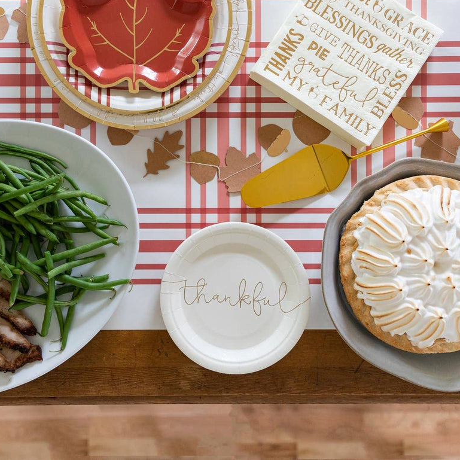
**What's the distance from my viewpoint to the pile of green bean? Round it.**
about 84 centimeters

**If you stretched a string from pixel <436, 222> straight to the red maple leaf paper plate near <137, 20>, how long would it be? Round it.**
about 42 centimeters

**What's the straight distance from the gold pie server near <312, 172> over to the pile of green bean near <21, 225>? Round it.**
about 36 centimeters

**how far away is the red maple leaf paper plate near <137, 20> from the camera in this shot
Round it.**
about 87 centimeters

**Can you tell if the gold pie server is closer to the camera than the meringue pie?**
no

